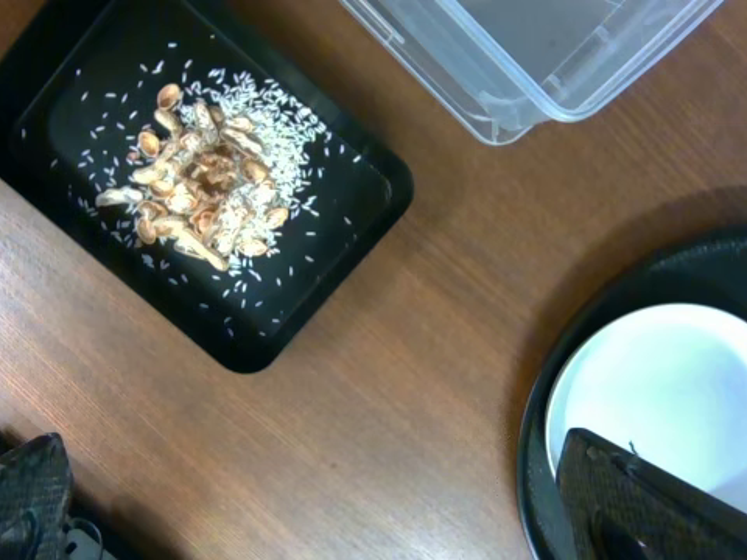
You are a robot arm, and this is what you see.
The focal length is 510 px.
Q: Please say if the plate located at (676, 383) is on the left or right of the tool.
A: right
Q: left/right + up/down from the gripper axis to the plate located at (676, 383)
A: right: 10.8 inches, down: 6.6 inches
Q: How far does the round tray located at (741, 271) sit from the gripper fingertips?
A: 16.8 inches
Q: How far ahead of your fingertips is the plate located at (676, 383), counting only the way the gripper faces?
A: 9.5 inches
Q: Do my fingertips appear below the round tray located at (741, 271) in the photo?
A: yes
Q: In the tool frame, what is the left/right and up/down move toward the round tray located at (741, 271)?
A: right: 12.5 inches, down: 3.4 inches
